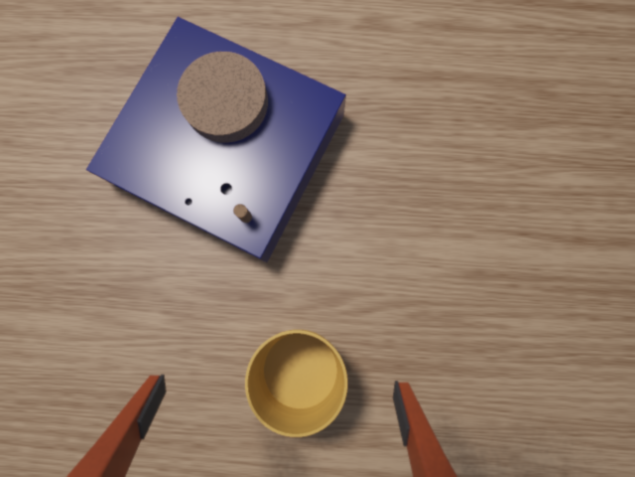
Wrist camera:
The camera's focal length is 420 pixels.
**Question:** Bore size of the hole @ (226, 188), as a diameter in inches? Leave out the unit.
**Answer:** 0.3

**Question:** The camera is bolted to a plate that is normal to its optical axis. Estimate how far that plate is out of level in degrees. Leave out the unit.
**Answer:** 8

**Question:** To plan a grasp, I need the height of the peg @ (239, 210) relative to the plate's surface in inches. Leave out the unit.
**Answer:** 0.6

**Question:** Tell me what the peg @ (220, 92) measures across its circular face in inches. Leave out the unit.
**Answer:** 1.9

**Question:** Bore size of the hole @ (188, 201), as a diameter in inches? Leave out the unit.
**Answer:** 0.2

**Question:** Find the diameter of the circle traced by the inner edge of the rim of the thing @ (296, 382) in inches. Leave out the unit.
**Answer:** 1.8

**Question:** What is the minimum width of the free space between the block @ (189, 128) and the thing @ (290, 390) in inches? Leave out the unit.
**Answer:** 1.6

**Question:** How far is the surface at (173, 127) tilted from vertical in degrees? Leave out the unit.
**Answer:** 90

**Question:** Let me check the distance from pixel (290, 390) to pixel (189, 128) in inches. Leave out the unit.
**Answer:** 6.2

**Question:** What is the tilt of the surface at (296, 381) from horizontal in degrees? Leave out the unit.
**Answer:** 0

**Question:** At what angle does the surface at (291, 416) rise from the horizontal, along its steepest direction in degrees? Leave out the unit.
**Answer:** 85

